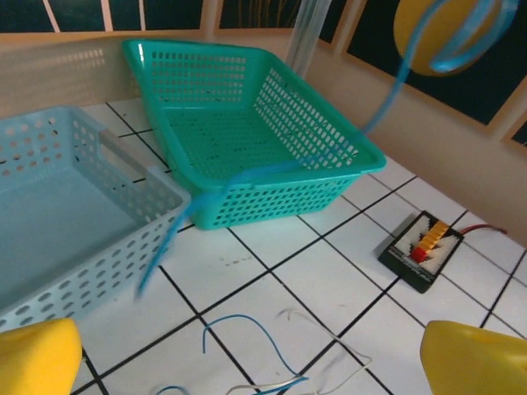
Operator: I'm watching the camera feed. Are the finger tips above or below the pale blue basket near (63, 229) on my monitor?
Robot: Below.
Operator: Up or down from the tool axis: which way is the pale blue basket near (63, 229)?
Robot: Down.
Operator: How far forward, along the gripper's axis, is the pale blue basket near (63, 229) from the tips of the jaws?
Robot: Approx. 249mm.
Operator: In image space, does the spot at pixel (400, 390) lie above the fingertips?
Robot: No.
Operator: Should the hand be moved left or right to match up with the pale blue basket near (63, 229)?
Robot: Left.
